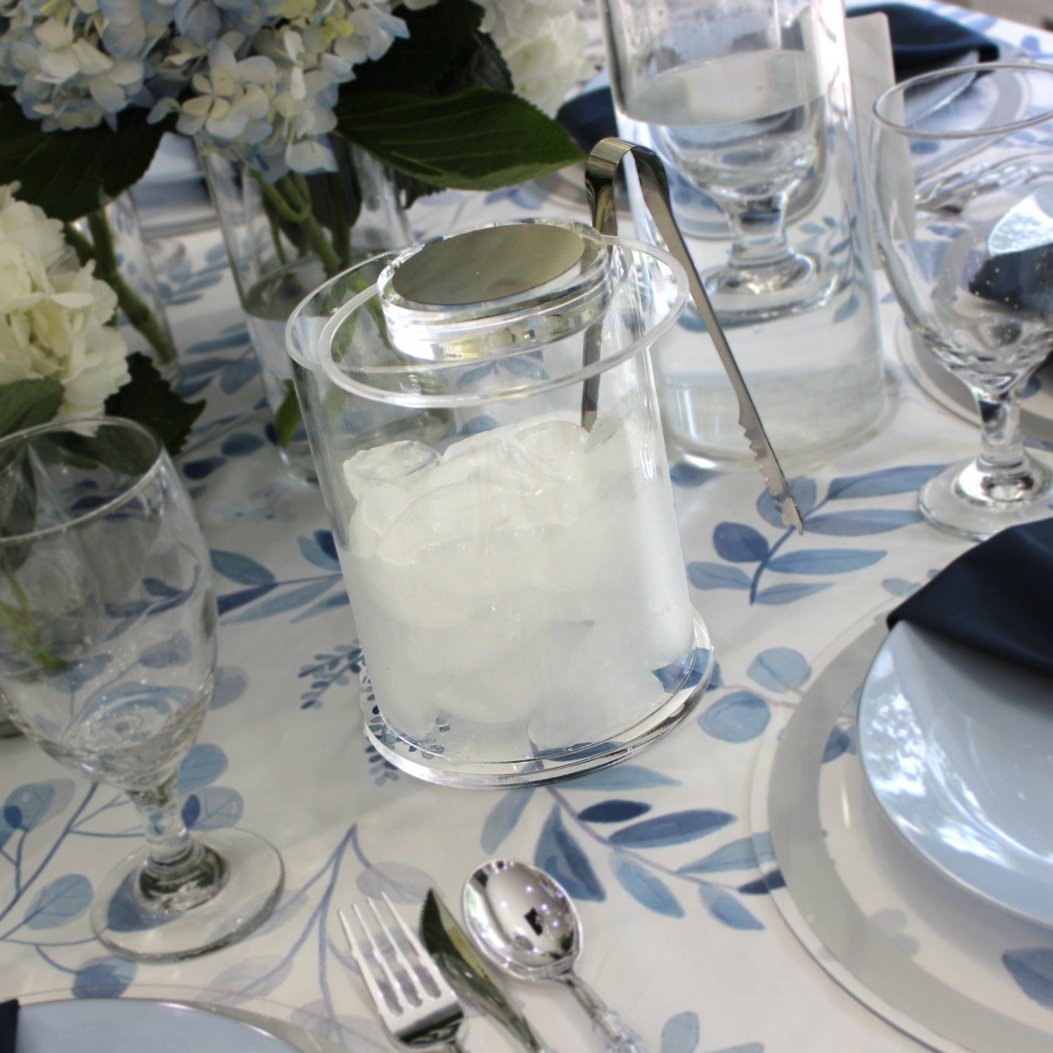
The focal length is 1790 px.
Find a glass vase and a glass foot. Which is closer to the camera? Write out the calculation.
Glass vase: pixel (297, 257), depth ≈ 86.5 cm
Glass foot: pixel (201, 918), depth ≈ 62.9 cm
Comparison: 62.9 < 86.5
Closer to the camera: glass foot
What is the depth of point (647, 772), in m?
0.65
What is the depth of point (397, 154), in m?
0.79
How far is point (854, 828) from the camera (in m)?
0.59
